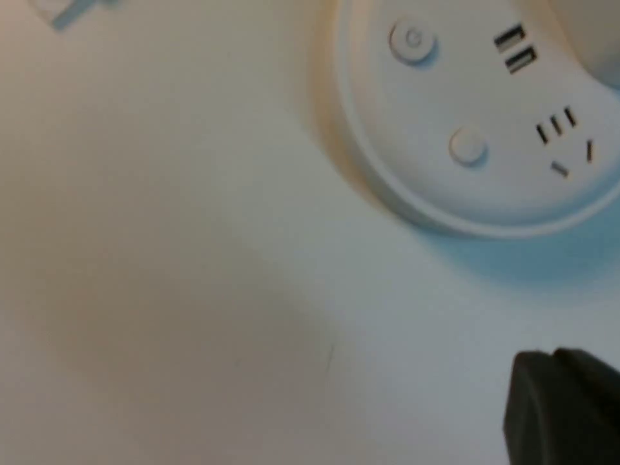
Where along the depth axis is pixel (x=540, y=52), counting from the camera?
About 21.7 cm.
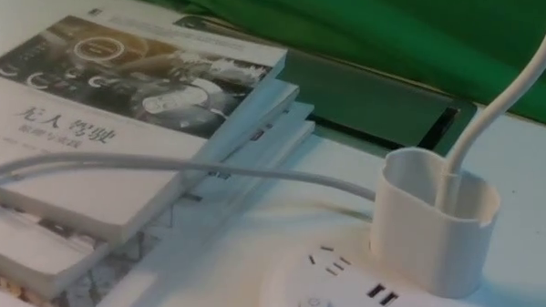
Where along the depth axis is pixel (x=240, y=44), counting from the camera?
About 64.4 cm.
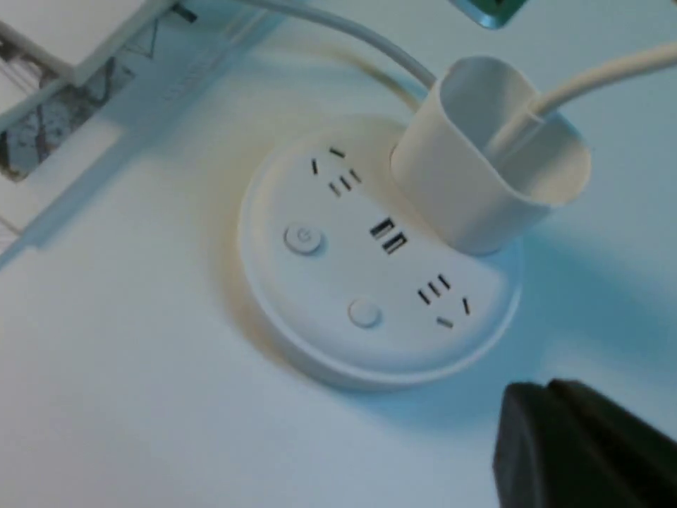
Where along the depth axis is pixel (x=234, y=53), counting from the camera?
About 32.7 cm.
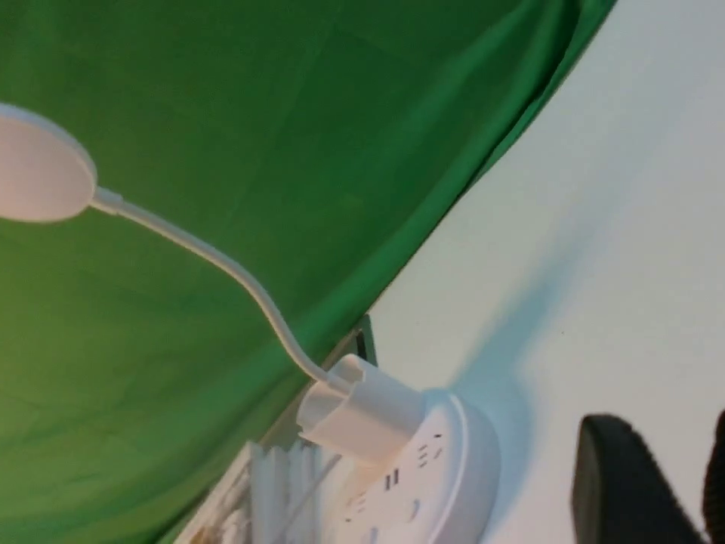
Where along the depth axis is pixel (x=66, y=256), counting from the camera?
About 66.4 cm.
